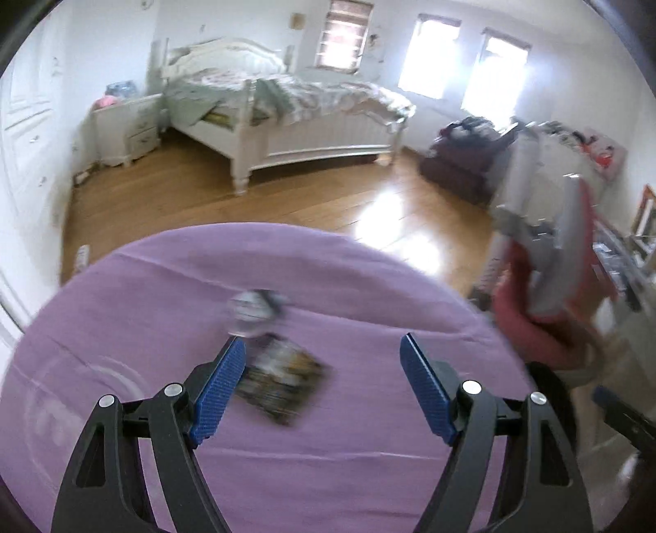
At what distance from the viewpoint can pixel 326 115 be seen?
1.482 metres

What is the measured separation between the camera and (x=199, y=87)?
160.0cm

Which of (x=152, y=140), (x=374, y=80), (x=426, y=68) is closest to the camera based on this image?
(x=152, y=140)

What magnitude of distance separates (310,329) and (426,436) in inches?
5.30

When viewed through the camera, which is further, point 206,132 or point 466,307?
point 206,132

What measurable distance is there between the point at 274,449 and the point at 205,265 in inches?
7.11

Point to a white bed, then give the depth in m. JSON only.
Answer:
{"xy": [295, 119], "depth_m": 1.286}

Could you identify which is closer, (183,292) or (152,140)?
(183,292)

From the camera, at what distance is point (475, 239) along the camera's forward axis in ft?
5.652

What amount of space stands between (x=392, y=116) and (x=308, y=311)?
2422 millimetres

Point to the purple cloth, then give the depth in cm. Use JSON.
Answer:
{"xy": [328, 463], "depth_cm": 13.5}

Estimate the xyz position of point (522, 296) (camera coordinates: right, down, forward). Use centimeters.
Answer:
(54.1, 6.3, 52.2)

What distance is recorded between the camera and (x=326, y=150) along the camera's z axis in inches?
69.29

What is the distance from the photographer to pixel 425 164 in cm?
247.8

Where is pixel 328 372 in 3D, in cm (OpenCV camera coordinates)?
(0.5, 7.8, 18.7)

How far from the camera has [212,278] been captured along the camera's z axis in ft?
0.743

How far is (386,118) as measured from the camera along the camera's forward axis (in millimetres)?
1950

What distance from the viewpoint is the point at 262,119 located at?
3.916 ft

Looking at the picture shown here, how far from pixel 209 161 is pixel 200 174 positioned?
0.254 m

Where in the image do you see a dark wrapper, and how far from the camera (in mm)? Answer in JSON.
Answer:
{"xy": [283, 386], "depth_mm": 169}
